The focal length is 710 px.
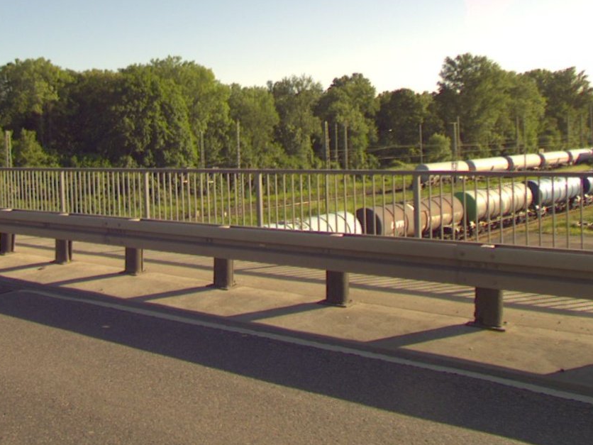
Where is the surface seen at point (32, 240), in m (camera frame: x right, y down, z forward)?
(-4.13, 0.30, 10.66)

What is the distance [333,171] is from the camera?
9622 millimetres

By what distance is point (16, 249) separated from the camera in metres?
9.69

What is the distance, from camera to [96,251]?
31.1 feet

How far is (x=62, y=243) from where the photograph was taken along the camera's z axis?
871 cm

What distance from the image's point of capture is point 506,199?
8645mm

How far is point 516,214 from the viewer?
28.0ft

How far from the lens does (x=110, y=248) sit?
9.71 m

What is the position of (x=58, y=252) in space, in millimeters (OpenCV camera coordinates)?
(-3302, 427, 9514)

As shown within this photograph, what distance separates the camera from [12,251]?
9.61 m

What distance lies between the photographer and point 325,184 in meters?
9.64

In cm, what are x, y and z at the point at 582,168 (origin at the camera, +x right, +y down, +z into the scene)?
(291, -58, 807)
